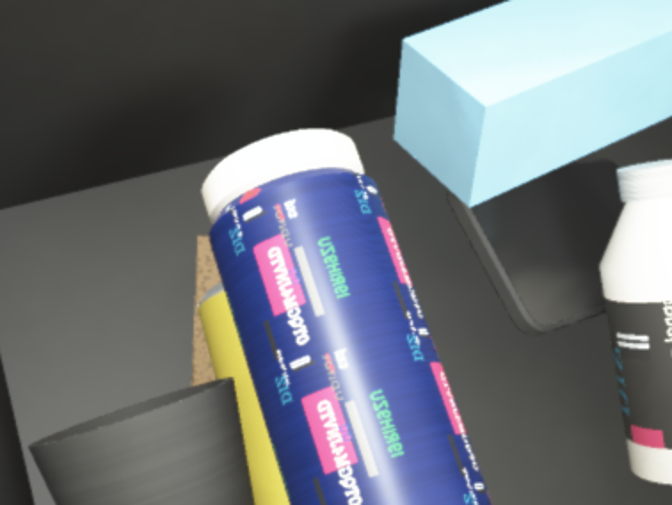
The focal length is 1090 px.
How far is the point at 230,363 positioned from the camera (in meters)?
0.43

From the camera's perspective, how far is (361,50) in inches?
19.11

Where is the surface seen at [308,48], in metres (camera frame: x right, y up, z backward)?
(-0.012, 0.088, -0.468)

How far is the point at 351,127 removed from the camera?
21.85 inches

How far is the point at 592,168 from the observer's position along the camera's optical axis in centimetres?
53.4

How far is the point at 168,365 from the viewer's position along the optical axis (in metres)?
0.50

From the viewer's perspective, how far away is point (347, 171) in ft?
1.26

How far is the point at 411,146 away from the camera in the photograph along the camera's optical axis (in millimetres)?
455

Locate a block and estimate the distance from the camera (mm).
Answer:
[544, 79], 414 mm

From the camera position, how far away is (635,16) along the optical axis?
447mm
